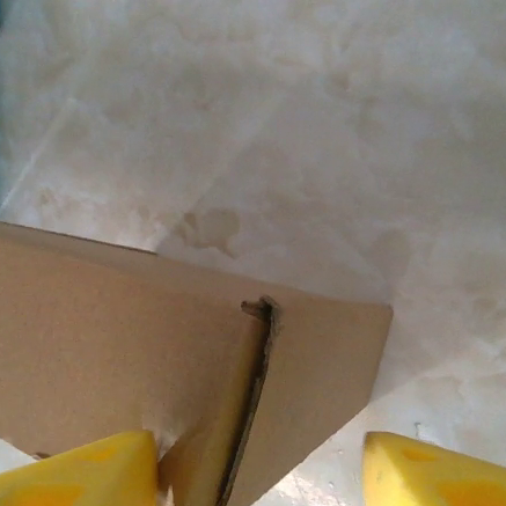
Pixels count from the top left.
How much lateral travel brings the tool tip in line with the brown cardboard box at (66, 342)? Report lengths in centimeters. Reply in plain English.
The horizontal offset in the image from the tool tip to the brown cardboard box at (66, 342) is 4.8 cm left.
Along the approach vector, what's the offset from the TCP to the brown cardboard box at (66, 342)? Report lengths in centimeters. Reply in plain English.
Along the gripper's pointing direction, the brown cardboard box at (66, 342) lies ahead of the fingertips by 2.6 cm.
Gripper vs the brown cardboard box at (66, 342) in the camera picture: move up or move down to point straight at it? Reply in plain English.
As shown by the wrist cam, the gripper reaches the brown cardboard box at (66, 342) in aim by moving up.
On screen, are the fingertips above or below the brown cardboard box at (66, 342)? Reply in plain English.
The fingertips appear below the brown cardboard box at (66, 342) in the photo.
